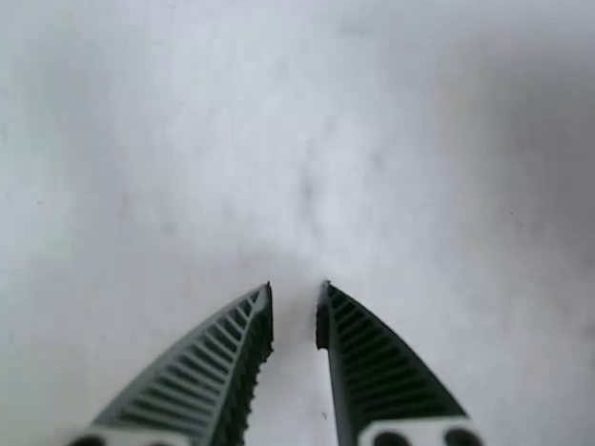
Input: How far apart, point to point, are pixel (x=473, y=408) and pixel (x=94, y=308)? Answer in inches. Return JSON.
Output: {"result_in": 4.9}
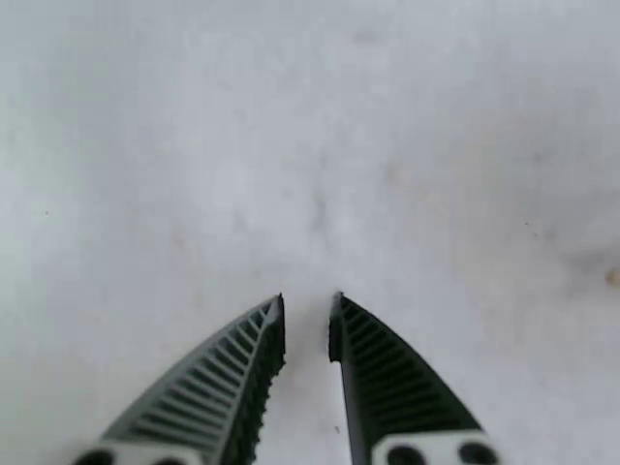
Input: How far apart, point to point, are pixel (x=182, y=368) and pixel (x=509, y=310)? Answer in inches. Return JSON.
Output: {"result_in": 3.5}
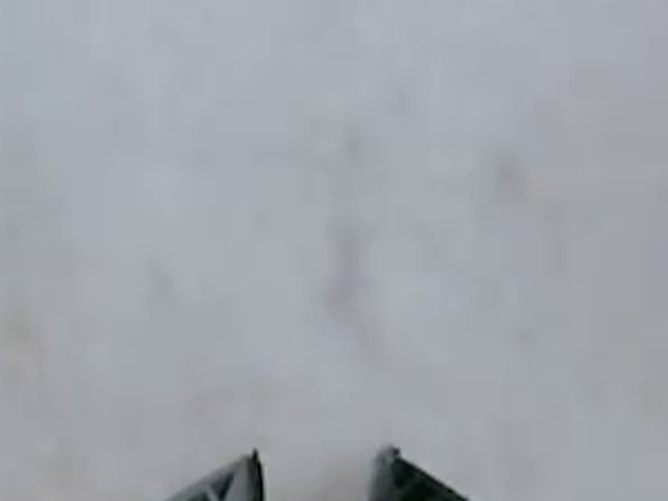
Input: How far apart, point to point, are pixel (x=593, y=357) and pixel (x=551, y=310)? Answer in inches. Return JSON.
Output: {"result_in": 0.3}
